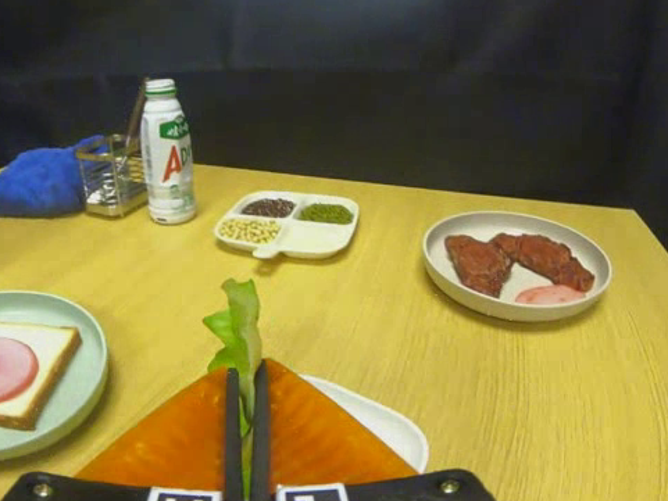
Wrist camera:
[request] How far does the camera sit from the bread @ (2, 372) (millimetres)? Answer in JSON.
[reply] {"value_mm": 245}
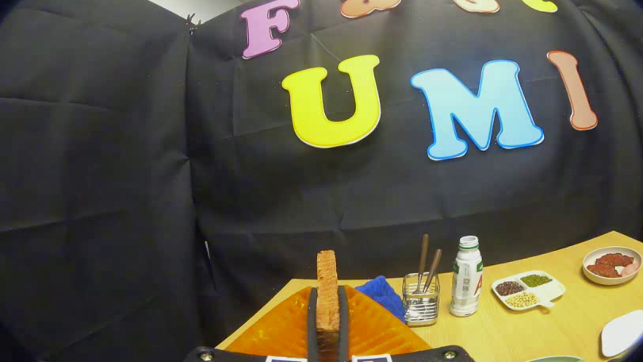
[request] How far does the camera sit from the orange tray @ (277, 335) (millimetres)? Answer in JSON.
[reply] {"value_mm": 81}
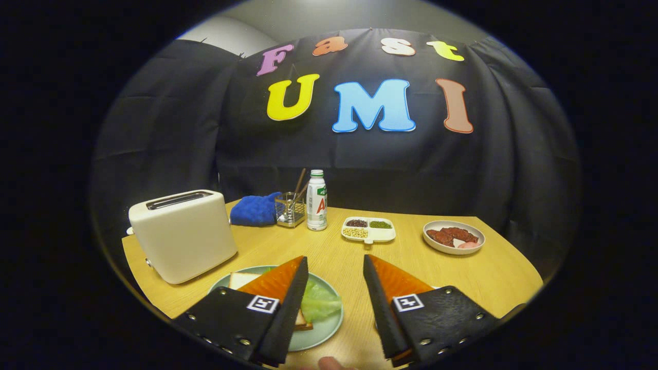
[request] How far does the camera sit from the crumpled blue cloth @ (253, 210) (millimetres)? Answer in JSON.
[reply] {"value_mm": 514}
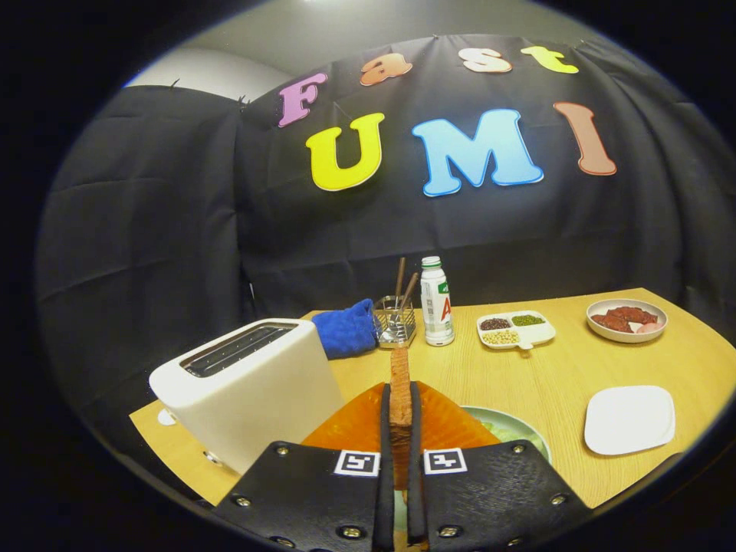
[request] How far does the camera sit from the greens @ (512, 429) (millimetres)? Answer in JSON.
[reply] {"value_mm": 193}
